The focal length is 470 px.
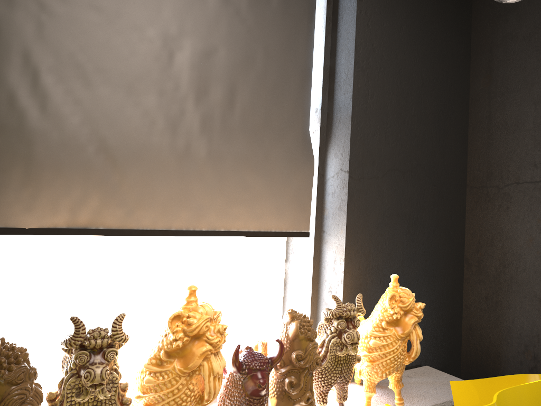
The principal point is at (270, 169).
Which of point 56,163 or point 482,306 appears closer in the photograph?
point 56,163

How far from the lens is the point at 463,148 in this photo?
3.24 metres

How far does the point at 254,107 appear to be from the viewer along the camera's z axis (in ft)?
8.43

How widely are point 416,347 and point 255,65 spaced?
1.65 m

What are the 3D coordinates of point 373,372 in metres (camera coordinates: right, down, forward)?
(0.48, 0.95, 2.18)

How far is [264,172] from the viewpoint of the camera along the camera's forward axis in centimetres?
258

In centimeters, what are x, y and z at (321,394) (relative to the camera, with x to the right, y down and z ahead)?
(23, 100, 207)

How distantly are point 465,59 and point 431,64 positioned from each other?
0.38 metres

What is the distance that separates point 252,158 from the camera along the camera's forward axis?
2.54 metres

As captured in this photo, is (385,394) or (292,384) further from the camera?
(385,394)

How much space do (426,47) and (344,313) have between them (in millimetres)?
1875

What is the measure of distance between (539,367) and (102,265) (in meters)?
2.56

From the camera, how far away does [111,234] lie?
6.98 feet

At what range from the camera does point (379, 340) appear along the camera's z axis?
2.16 metres

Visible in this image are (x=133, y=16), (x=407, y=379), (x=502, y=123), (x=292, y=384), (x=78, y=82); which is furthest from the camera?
(x=502, y=123)

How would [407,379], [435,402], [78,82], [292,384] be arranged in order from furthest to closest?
1. [407,379]
2. [435,402]
3. [78,82]
4. [292,384]

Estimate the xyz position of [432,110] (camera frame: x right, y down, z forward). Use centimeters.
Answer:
(107, -38, 307)

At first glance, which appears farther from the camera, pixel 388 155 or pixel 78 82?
pixel 388 155

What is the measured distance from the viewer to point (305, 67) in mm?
2774

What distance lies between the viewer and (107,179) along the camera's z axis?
6.94ft

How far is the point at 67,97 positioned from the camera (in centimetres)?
203

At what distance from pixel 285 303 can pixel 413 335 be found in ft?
3.19

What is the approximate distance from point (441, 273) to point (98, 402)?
2.31 meters
